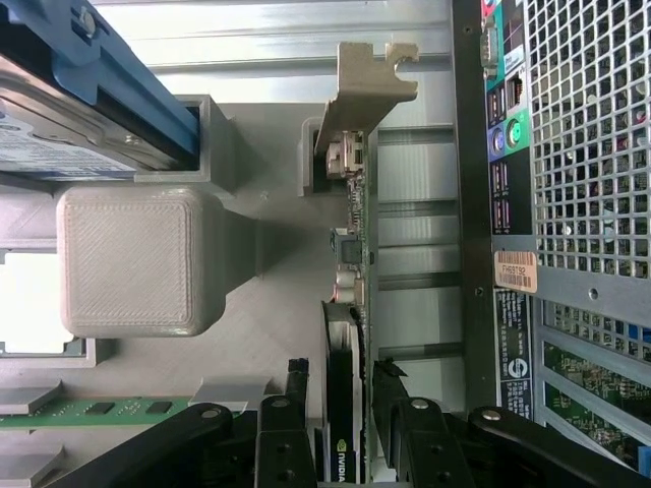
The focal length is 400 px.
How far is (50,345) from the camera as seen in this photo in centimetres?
19.7

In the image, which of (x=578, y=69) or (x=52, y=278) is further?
(x=52, y=278)

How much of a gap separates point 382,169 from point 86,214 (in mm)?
169

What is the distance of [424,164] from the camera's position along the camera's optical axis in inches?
8.63

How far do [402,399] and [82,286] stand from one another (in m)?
0.085

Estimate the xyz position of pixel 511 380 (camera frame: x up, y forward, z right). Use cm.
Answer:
(-6.9, 20.6, 9.7)

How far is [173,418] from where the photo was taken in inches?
3.80

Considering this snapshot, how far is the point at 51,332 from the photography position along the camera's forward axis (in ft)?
0.641

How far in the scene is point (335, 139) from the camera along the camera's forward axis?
0.485 feet

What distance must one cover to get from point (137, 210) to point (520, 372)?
0.666ft

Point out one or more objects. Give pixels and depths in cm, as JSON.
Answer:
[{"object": "graphics card", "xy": [357, 253], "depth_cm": 14.5}, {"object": "back panel", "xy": [570, 151], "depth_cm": 14.1}, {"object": "small green emblem", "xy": [342, 445], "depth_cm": 13.9}, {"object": "orange sticker", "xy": [516, 270], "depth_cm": 18.1}, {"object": "holder", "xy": [128, 259], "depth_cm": 7.2}]

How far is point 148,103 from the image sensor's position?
0.124 m

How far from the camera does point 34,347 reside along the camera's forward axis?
196 mm

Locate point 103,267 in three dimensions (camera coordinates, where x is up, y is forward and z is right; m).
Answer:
(-0.004, 0.072, -0.040)

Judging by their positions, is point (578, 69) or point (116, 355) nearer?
point (578, 69)

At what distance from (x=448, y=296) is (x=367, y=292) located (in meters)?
0.101

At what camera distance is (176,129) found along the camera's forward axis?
0.151 m
